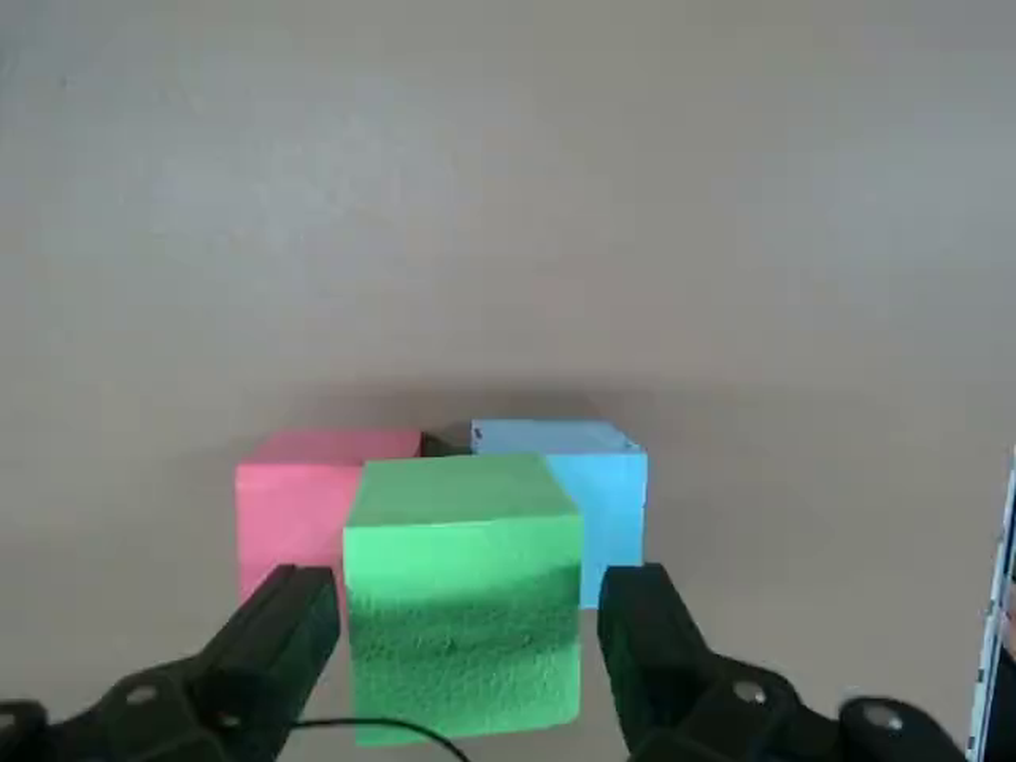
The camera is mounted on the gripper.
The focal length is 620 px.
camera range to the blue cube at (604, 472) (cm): 22.0
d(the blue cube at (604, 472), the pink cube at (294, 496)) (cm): 10.8
